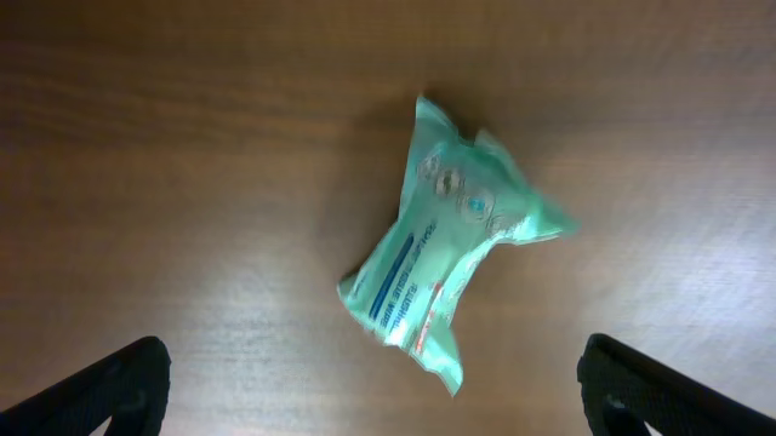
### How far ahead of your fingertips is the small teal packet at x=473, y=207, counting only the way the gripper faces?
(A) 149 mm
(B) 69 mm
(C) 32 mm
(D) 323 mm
(B)

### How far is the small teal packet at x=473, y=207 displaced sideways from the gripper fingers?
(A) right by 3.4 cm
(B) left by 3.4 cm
(A)

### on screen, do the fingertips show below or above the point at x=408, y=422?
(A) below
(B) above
(B)

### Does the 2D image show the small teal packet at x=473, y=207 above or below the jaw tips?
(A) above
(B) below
(A)

